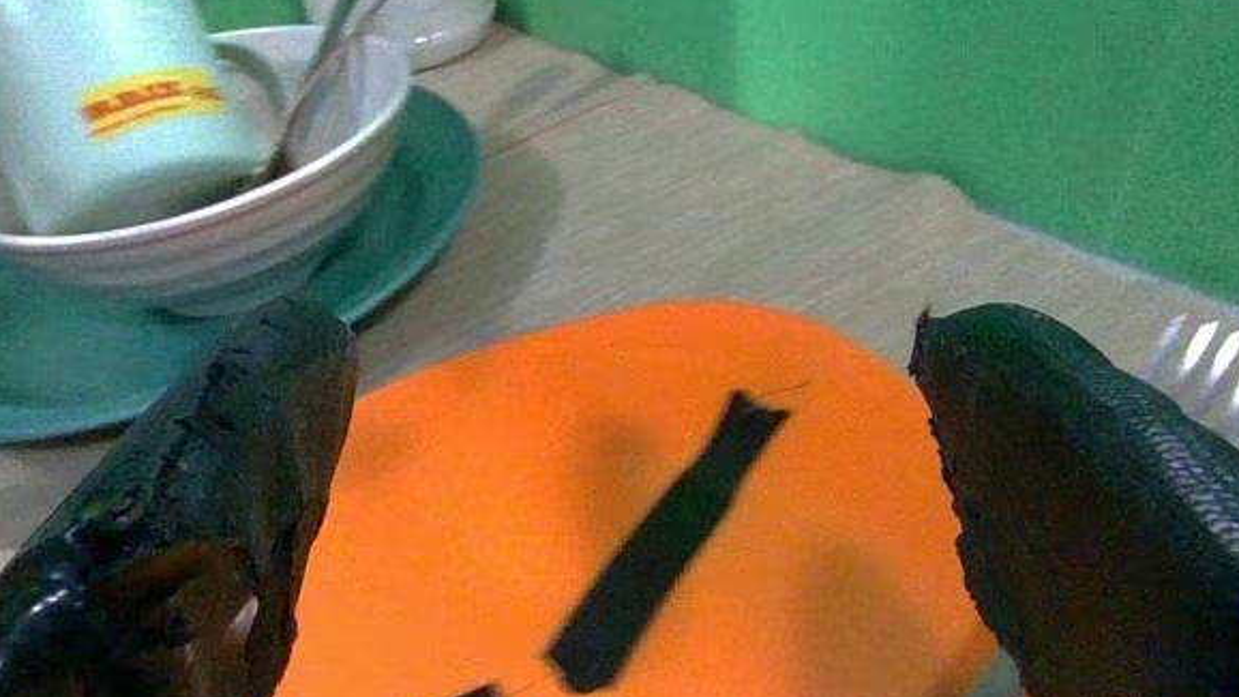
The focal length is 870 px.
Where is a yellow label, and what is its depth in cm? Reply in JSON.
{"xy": [172, 93], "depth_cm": 26.5}
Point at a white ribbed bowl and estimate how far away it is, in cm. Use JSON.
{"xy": [243, 249], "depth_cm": 24.4}
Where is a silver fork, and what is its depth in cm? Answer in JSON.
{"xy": [1205, 365], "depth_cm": 23.7}
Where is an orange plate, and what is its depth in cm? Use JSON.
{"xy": [815, 644], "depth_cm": 18.4}
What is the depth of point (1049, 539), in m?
0.075
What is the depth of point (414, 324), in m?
0.293
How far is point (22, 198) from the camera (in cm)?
26.7
